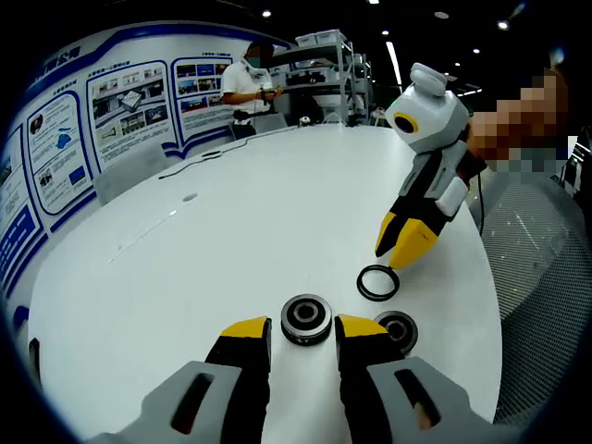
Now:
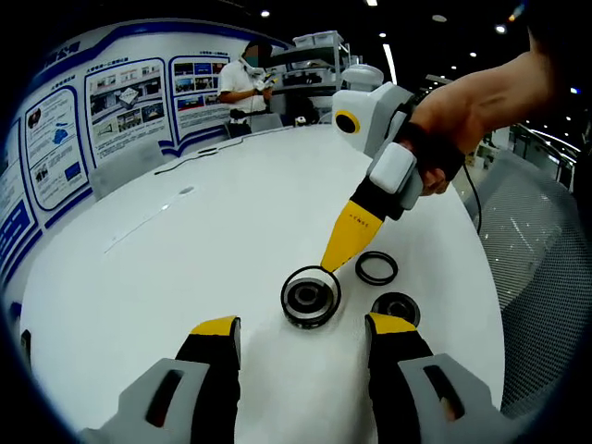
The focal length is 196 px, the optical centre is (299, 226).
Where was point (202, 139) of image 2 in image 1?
[206, 140]
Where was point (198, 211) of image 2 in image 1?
[201, 220]
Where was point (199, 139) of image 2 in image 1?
[203, 140]
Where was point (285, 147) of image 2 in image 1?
[289, 150]
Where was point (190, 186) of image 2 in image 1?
[194, 193]
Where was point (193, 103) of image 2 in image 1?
[197, 104]
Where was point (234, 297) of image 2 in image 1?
[236, 312]
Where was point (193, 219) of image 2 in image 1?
[196, 229]
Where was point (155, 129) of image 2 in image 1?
[159, 132]
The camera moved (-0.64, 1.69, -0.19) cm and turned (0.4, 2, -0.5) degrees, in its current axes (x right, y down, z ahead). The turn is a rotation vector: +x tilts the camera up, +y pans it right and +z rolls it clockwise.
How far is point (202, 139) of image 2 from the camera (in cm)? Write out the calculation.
Same point in image 1: (206, 140)
Lens distortion: too large to triangulate
Depth ≈ 207.1 cm
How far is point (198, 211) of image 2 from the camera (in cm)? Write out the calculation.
Same point in image 1: (201, 220)
Lens distortion: too large to triangulate
Depth ≈ 32.0 cm
